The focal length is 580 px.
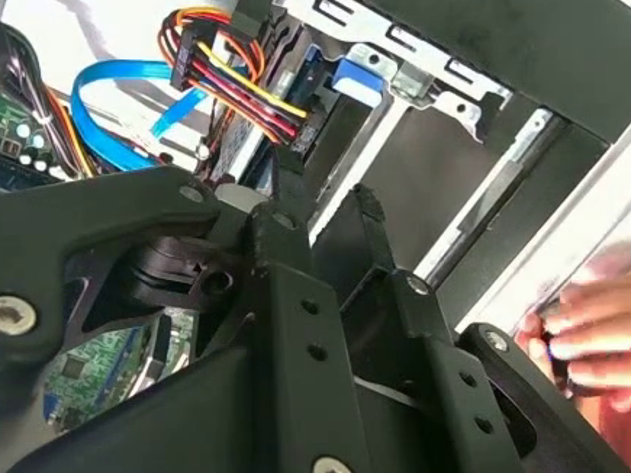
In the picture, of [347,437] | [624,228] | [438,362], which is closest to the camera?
[347,437]

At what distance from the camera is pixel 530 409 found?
4.24 inches

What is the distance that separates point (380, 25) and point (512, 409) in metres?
0.116

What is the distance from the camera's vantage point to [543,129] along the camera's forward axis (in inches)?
7.77

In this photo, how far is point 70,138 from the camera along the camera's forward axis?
0.916ft

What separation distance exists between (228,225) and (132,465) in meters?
0.064

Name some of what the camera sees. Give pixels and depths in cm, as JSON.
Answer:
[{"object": "disk", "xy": [318, 89], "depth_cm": 19.7}]

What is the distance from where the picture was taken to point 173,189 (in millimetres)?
109

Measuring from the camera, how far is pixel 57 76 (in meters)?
0.334

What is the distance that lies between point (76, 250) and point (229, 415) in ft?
0.106

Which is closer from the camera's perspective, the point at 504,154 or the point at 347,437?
the point at 347,437

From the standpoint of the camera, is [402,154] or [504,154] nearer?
[504,154]

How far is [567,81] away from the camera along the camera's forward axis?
183 millimetres

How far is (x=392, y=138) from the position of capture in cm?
35.3

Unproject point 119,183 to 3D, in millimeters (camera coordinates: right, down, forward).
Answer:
(-35, -10, 101)

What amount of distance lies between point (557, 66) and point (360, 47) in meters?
0.061

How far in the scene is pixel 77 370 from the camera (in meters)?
0.433

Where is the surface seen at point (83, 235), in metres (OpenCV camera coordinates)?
(-0.035, 0.000, 0.084)
